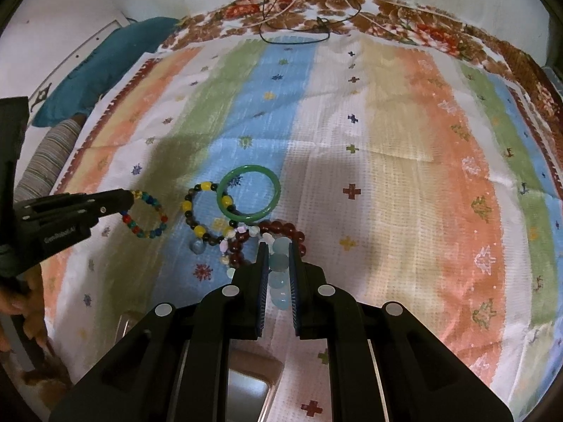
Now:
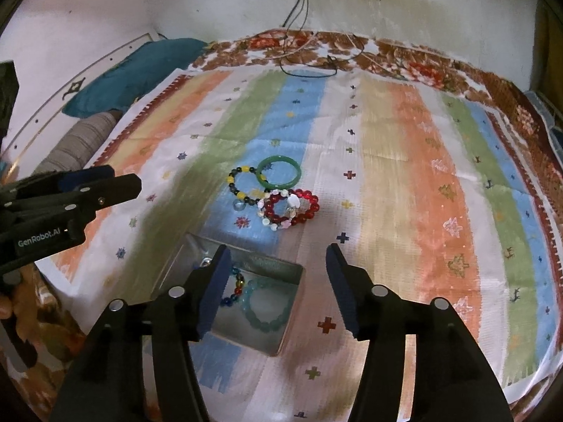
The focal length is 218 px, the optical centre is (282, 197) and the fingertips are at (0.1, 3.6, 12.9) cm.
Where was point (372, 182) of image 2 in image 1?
[385, 202]
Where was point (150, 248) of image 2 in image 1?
[108, 305]
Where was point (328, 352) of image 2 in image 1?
out of view
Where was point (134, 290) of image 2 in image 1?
[105, 348]
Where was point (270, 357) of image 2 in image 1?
out of view
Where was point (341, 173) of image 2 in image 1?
[340, 189]
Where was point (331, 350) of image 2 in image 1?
out of view
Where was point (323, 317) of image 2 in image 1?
[308, 400]
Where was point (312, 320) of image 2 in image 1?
[295, 403]
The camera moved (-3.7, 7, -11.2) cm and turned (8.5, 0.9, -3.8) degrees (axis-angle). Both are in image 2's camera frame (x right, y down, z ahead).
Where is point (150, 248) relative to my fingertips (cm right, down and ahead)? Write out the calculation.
Match in image 1: (108, 305)
Lens distortion: too large to triangulate
Depth by eye ≈ 28.4 cm
Right of the camera ≈ -20.1 cm
Down from the camera ≈ 7.8 cm
Offset = (right, down, depth) - fingertips = (-20.1, 7.8, 28.4) - (0.1, 3.6, 12.9) = (-20.2, 4.2, 15.5) cm
Would the fingertips close on that exact spot? no
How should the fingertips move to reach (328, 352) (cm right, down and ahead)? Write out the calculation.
Match in image 1: out of view, so can't triangulate
Depth by eye ≈ 18.8 cm
Right of the camera ≈ 5.0 cm
Down from the camera ≈ 16.8 cm
Offset = (right, down, depth) - fingertips = (5.0, 16.8, 18.8) - (0.1, 3.6, 12.9) = (4.9, 13.2, 5.9) cm
Would the fingertips close on that exact spot? no
